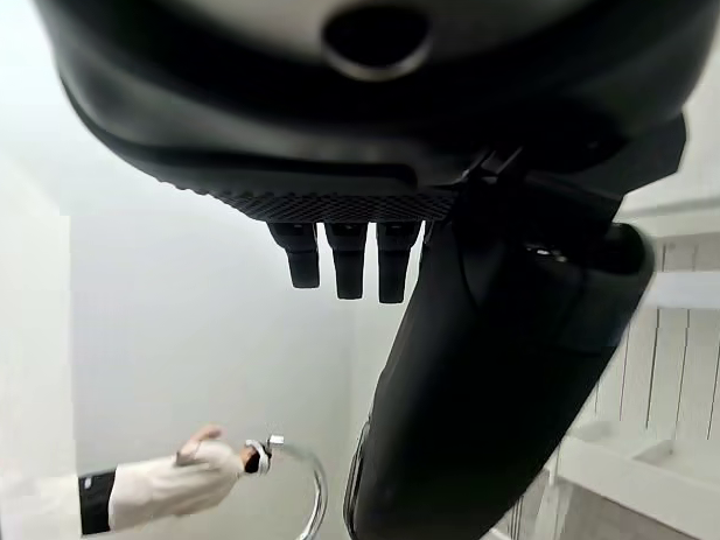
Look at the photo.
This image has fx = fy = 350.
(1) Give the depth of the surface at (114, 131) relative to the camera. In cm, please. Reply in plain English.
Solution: Measured from the camera, the surface at (114, 131) is 6.3 centimetres away.
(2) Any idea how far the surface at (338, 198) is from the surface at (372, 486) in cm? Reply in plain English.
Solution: Measured in 3D, the distance from the surface at (338, 198) to the surface at (372, 486) is 7.0 centimetres.
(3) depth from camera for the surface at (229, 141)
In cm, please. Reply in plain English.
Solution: The surface at (229, 141) lies at roughly 6.3 centimetres from the camera.
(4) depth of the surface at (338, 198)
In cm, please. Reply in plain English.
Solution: The scene depth at the surface at (338, 198) is 7.7 centimetres.
